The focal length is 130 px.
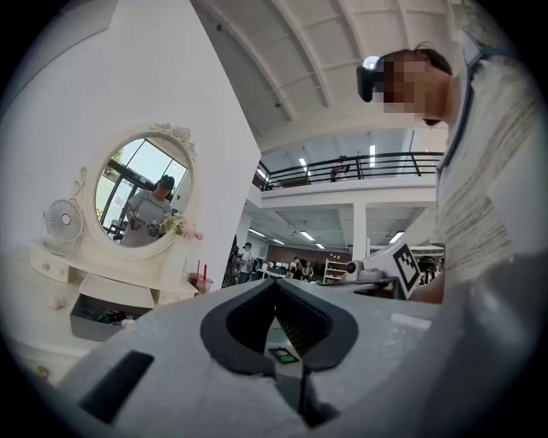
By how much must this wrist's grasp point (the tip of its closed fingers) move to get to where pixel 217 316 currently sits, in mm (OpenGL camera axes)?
(-34, 5, 61)

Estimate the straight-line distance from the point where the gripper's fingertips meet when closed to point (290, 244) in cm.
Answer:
561.3

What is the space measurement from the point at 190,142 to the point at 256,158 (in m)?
0.689

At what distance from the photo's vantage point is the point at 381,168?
292.7 cm

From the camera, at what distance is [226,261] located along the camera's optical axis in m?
0.881

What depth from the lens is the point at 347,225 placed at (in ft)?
12.226

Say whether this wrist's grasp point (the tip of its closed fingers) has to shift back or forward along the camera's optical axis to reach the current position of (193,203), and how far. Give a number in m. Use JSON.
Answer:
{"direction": "forward", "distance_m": 0.535}

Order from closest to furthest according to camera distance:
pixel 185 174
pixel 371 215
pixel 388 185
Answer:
pixel 185 174
pixel 388 185
pixel 371 215

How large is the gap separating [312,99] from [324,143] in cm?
168.2

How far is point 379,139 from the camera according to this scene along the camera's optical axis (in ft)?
11.604

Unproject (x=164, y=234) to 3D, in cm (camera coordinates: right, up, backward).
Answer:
(-56.5, -10.4, -55.1)

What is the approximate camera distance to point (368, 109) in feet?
9.956

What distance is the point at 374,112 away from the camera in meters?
2.923

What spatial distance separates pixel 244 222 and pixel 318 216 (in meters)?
2.560

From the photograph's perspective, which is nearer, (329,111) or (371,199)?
(371,199)

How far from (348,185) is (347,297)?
2.950 metres

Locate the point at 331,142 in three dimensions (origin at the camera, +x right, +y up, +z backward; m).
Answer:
(2.204, 2.778, -4.334)

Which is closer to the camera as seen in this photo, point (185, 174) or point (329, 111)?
point (185, 174)

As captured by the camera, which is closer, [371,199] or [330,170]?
[371,199]

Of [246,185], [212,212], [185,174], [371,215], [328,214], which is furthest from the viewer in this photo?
[328,214]

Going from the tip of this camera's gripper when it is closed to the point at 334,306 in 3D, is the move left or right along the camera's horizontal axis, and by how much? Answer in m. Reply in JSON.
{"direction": "right", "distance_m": 0.023}

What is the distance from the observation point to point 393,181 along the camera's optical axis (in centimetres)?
199.9

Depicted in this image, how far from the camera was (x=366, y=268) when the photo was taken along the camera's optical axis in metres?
0.162

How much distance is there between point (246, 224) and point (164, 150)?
4.212 m

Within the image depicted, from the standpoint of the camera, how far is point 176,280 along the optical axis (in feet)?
1.533

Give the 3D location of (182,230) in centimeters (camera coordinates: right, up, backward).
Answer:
(-41.4, -7.1, -51.5)

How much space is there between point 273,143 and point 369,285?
5425 mm
